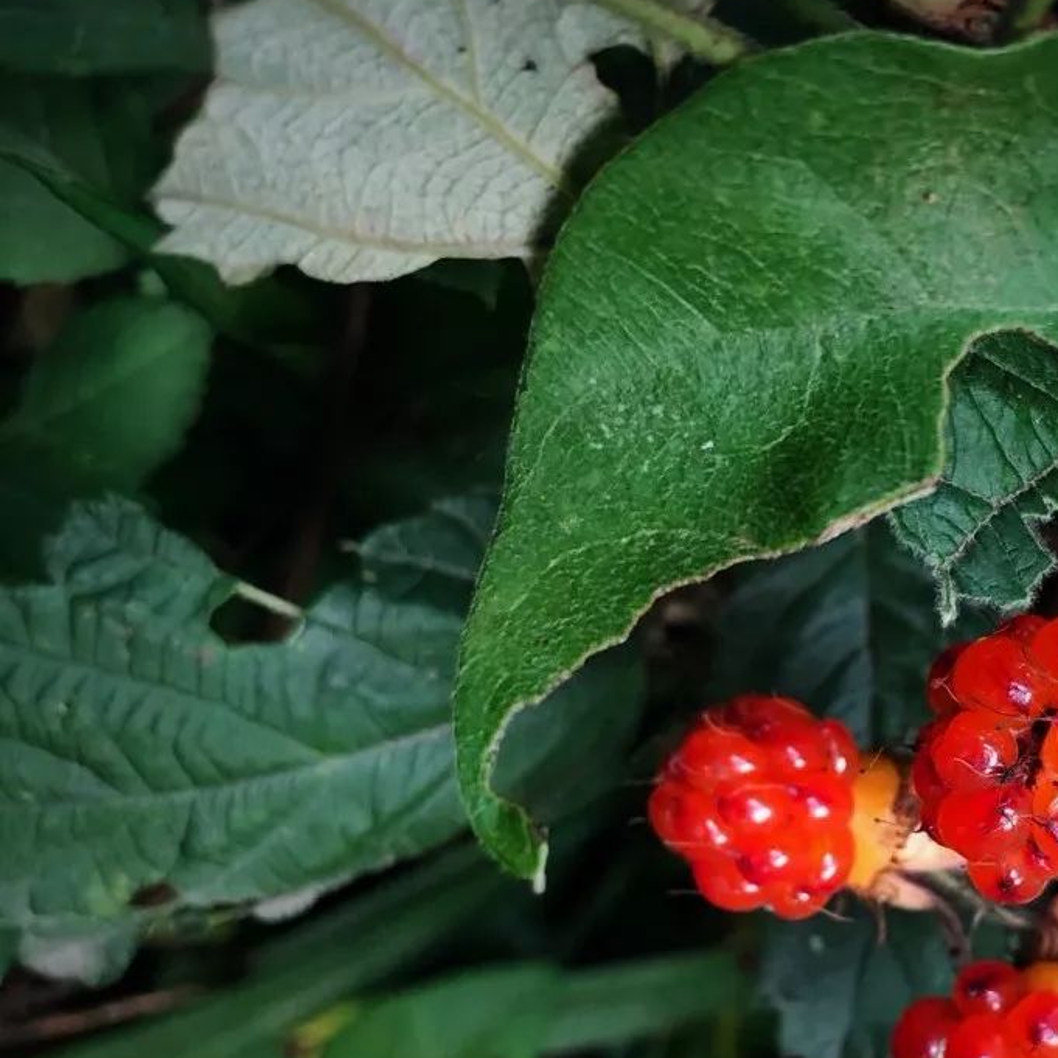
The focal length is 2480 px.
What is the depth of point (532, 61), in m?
0.122
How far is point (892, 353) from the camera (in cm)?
10.7
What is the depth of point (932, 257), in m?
0.106
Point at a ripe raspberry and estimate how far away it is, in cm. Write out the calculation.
Position in the image: (1032, 754)
Edge pixels: (1012, 900), (1052, 617)
Size in the image = √((1052 - 1012)² + (900 - 617)²) = 286 px
Actual size ≈ 1.3 cm
Distance = focal length · actual size / size in the image = 2480 · 1.3 / 286 = 11.3 cm
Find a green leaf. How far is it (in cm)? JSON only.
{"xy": [807, 320], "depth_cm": 10.9}
